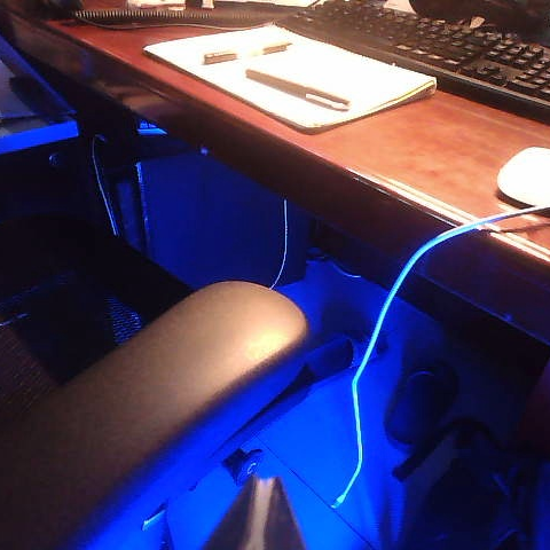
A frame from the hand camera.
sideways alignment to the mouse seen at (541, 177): right: 19.7 cm
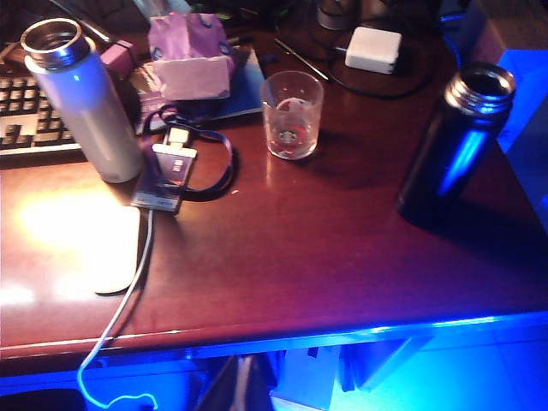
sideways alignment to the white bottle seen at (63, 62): left: 20.0 cm
